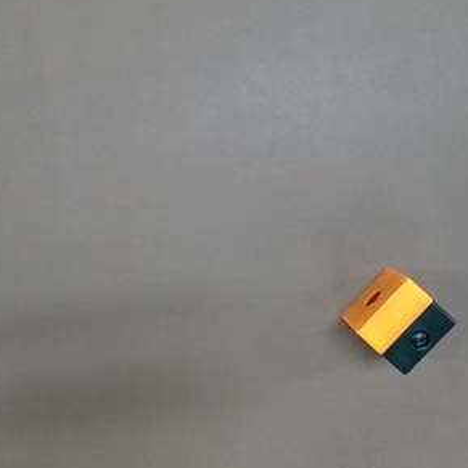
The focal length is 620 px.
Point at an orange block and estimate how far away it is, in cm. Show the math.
Pixel: (393, 301)
Opposite edges: (359, 335), (413, 282)
Span in pixels = sqrt((413 - 359)^2 + (335 - 282)^2) = 76 px
Physical span ≈ 7.0 cm
Depth = focal length * physical span / span in pixels = 620 * 7.0 / 76 = 57.1 cm
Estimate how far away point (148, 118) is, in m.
0.64
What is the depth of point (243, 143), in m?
0.64
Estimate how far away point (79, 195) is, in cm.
65.0
